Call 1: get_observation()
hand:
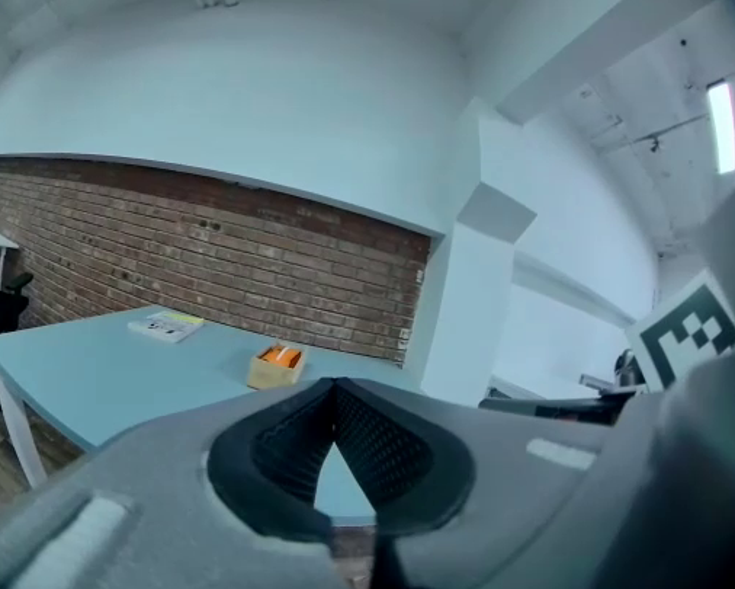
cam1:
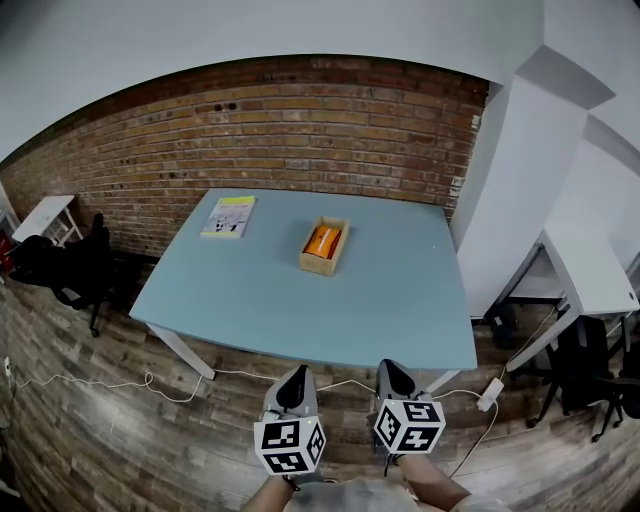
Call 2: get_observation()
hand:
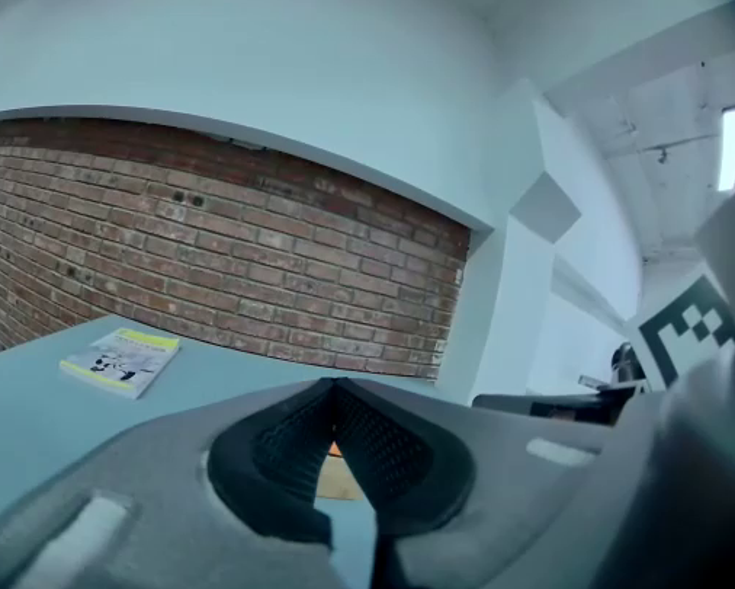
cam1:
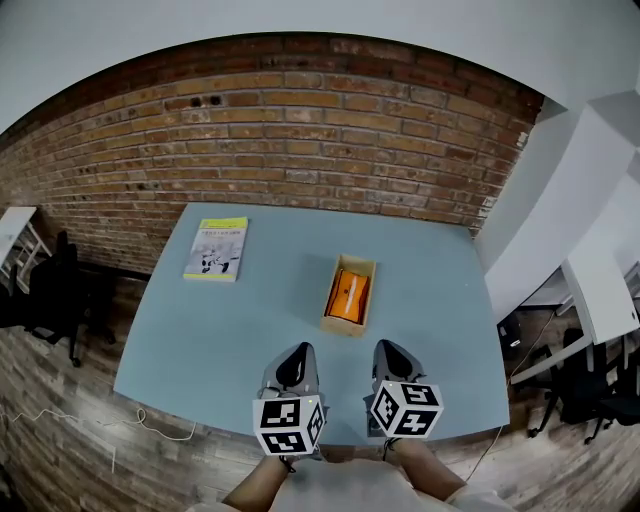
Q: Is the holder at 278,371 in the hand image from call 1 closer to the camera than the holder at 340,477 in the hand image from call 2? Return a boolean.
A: false
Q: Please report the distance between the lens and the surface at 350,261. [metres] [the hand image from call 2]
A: 0.755 meters
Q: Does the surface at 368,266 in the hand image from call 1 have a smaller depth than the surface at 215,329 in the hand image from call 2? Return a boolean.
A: false
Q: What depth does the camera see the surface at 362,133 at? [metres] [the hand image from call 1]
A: 0.886 meters
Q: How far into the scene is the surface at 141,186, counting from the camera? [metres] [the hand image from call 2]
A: 0.446 meters
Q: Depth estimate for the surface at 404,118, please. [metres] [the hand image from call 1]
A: 0.945 meters
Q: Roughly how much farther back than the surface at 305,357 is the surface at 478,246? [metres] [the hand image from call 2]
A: 0.171 meters
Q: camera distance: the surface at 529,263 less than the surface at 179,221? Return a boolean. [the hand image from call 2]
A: false
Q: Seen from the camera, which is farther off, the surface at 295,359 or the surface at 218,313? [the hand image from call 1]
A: the surface at 218,313
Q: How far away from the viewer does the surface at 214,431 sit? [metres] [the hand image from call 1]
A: 0.054 meters
